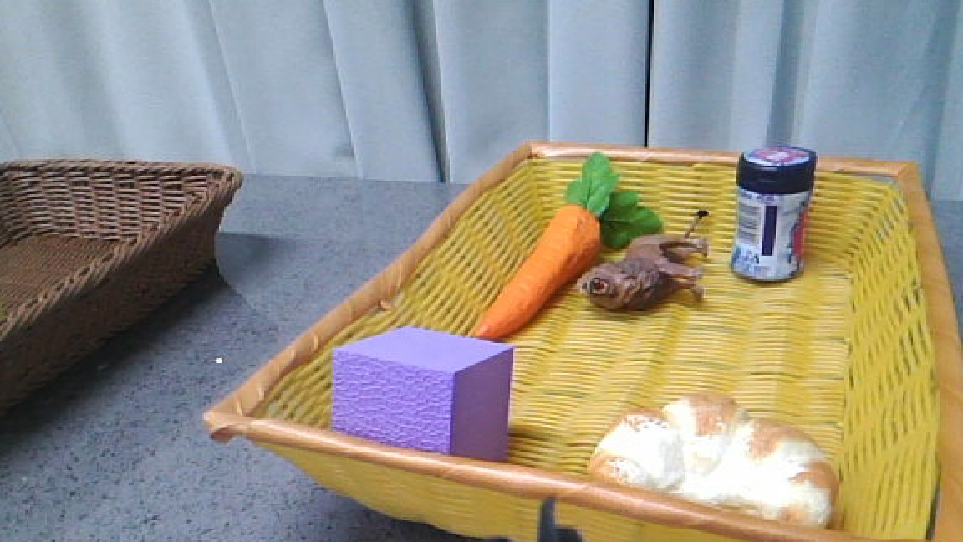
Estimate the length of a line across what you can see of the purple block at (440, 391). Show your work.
Real size: about 7.8 cm
Edges: (333, 375), (506, 402)
Size in the image = sqrt((506 - 333)^2 + (402 - 375)^2) = 175 px
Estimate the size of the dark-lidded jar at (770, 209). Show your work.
Real size: about 8.5 cm
Edges: (762, 279), (779, 146)
Size in the image = sqrt((779 - 762)^2 + (279 - 146)^2) = 134 px
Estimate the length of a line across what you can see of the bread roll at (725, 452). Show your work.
Real size: about 8.9 cm
Edges: (614, 426), (837, 478)
Size in the image = sqrt((837 - 614)^2 + (478 - 426)^2) = 229 px
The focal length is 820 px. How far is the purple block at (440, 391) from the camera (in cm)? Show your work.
Depth = focal length * real size / size in the image = 820 * 7.8 / 175 = 36.5 cm
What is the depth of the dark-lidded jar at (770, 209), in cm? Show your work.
Depth = focal length * real size / size in the image = 820 * 8.5 / 134 = 52.0 cm
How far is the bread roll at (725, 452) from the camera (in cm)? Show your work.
Depth = focal length * real size / size in the image = 820 * 8.9 / 229 = 31.9 cm
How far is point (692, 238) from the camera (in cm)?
55.2
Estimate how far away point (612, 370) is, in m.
0.47
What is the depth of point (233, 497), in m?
0.41
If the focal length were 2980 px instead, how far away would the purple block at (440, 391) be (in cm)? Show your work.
Depth = focal length * real size / size in the image = 2980 * 7.8 / 175 = 132.8 cm
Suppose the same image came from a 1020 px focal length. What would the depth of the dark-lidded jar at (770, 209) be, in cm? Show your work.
Depth = focal length * real size / size in the image = 1020 * 8.5 / 134 = 64.7 cm
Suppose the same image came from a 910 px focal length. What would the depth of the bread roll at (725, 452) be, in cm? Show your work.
Depth = focal length * real size / size in the image = 910 * 8.9 / 229 = 35.4 cm
